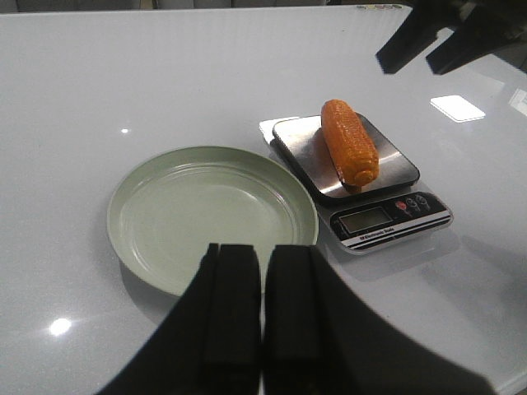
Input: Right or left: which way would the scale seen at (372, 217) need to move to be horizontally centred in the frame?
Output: left
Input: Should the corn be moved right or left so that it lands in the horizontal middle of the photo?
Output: left
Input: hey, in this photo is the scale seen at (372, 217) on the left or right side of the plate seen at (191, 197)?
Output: right
